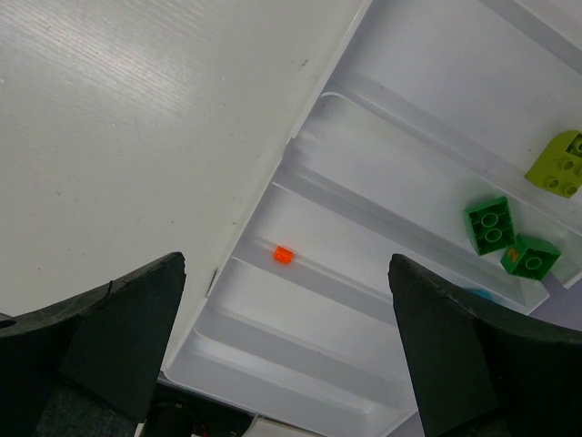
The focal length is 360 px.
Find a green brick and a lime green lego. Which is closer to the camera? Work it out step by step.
Green brick: at (532, 257), depth ≈ 30.4 cm
Lime green lego: at (556, 172), depth ≈ 27.0 cm
Comparison: 27.0 < 30.4
Closer to the camera: lime green lego
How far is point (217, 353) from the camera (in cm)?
42.2
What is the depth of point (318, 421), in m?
0.436
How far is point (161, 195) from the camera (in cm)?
32.0
